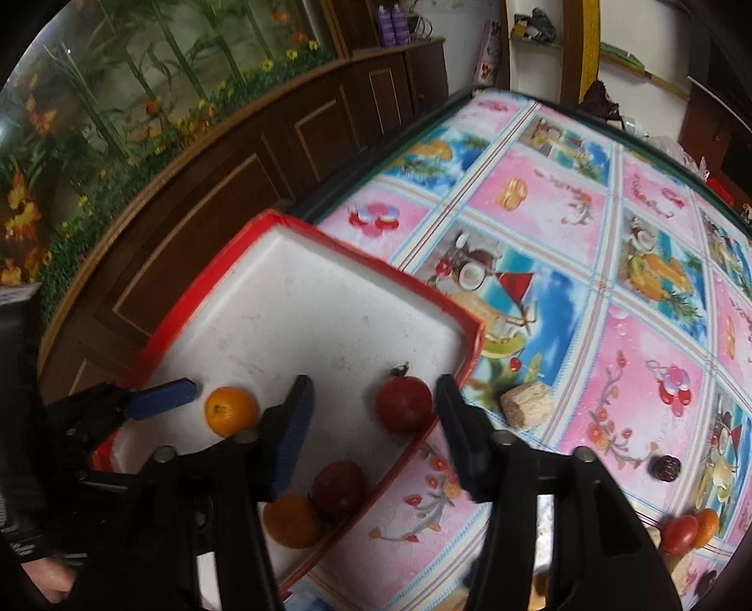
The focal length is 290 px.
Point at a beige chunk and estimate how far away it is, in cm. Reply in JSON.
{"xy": [528, 403], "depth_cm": 13.1}
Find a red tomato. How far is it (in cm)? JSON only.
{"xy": [403, 397], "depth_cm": 14.2}
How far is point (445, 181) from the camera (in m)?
0.250
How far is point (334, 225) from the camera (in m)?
0.248
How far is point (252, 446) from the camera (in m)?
0.075
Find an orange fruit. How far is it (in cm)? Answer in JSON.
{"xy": [231, 410], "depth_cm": 15.0}
